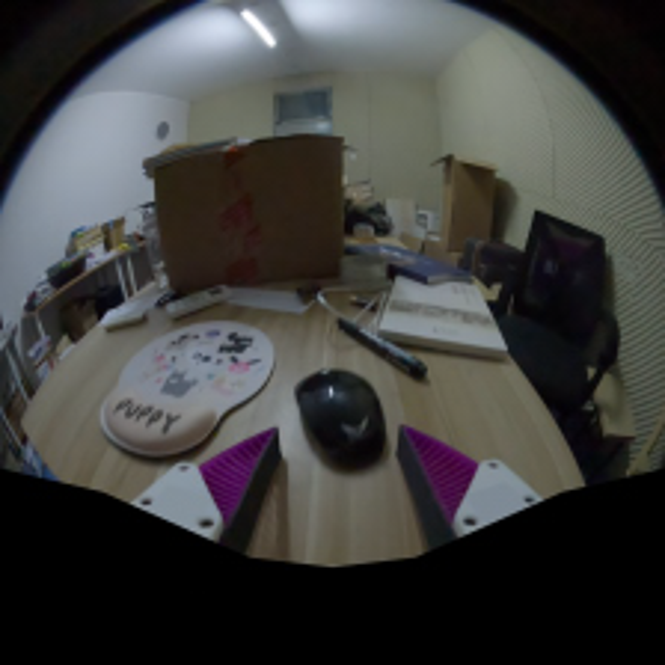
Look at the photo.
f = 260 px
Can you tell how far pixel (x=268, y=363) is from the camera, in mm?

293 mm

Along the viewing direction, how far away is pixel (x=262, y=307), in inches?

17.2 in

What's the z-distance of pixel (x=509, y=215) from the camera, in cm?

156.4 cm

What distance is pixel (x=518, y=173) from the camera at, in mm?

1286 mm

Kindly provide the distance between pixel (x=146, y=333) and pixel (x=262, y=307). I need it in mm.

222 mm

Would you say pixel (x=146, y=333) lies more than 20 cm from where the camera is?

Yes

